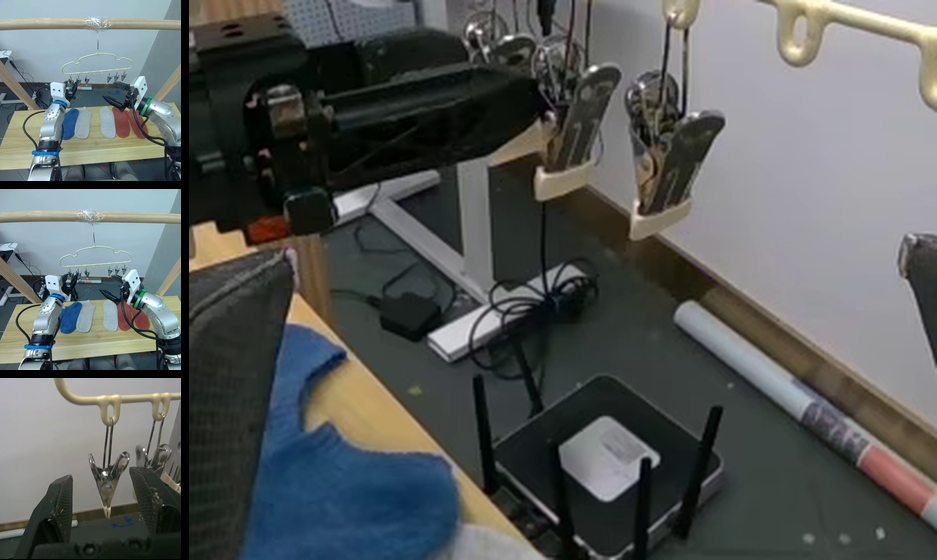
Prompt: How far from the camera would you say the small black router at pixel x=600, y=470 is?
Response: 124.1 cm.

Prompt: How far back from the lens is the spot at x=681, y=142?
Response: 24.7 cm.

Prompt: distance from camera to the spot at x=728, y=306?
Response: 148.7 cm.

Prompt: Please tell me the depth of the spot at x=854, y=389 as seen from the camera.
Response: 132.8 cm.

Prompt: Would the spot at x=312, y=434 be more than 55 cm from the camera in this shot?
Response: No.

